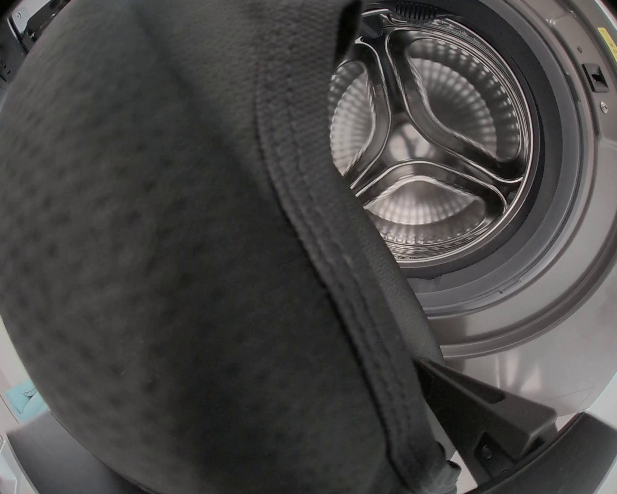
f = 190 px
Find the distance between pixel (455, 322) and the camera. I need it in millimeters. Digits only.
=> 154
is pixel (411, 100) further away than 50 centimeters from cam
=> No
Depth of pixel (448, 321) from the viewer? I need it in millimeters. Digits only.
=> 159
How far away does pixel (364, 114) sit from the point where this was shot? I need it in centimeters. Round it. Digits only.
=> 36
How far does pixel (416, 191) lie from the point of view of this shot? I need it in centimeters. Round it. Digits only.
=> 38
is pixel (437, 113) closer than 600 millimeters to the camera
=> Yes
